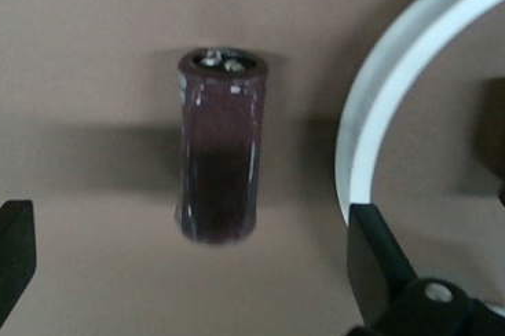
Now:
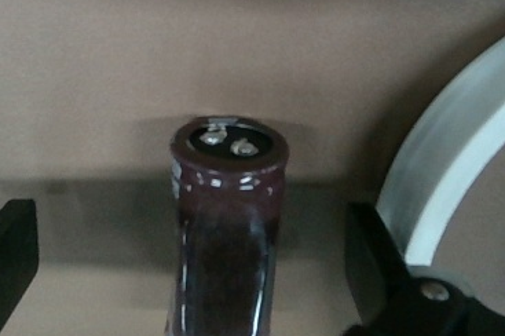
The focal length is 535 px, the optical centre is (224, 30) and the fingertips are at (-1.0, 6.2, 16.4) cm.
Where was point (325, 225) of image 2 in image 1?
[297, 137]
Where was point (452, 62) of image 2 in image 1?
[397, 1]
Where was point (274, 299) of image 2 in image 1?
[259, 195]
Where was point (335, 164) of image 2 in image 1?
[304, 86]
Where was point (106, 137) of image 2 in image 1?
[126, 67]
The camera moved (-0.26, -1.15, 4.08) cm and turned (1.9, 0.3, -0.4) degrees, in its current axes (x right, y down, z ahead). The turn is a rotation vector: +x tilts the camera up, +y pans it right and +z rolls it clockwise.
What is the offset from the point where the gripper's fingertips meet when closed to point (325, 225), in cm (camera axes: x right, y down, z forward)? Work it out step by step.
Same point in image 1: (297, 137)
Lens distortion: small
Corrected for the turn = (297, 137) rotated by (-1.9, -0.3, 0.4) degrees = (294, 156)
Shift in y = 156 − 225 = -69 px
Pixels from centre = 156 − 30 = 126 px
Depth = (focal length × move down − pixels from centre × move ahead) ÷ shift = (535 × (-1.15) − 126 × 4.08) ÷ (-69) = (-615.25 − 514.08) ÷ (-69) = -1129.33 ÷ (-69) = 16.4 cm
Right of the camera = (x − centre x) × depth ÷ focal length = (325 − 224) × 16.4 ÷ 535 = 3.1 cm
Down from the camera = (y − centre y) × depth ÷ focal length = (225 − 30) × 16.4 ÷ 535 = 6.0 cm
Offset = (right, down, depth) − fingertips = (3.1, 6.0, 16.4) − (-1.0, 6.2, 16.4) = (4.1, -0.2, 0.0) cm
Would closing now pinch that exact spot? maybe
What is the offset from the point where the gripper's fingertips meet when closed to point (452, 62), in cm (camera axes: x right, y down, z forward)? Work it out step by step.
Same point in image 1: (397, 1)
Lens distortion: small
Corrected for the turn = (397, 1) rotated by (-1.9, -0.3, 0.4) degrees = (394, 20)
Shift in x = 394 − 452 = -58 px
Pixels from centre = 394 − 224 = 170 px
Depth = (focal length × move right − pixels from centre × move ahead) ÷ shift = (535 × (-0.26) − 170 × 4.08) ÷ (-58) = (-139.1 − 693.6) ÷ (-58) = -832.7 ÷ (-58) = 14.4 cm
Right of the camera = (x − centre x) × depth ÷ focal length = (452 − 224) × 14.4 ÷ 535 = 6.1 cm
Down from the camera = (y − centre y) × depth ÷ focal length = (62 − 30) × 14.4 ÷ 535 = 0.9 cm
Offset = (right, down, depth) − fingertips = (6.1, 0.9, 14.4) − (-1.0, 6.2, 16.4) = (7.1, -5.3, -2.0) cm
Would closing now pinch that exact spot? no
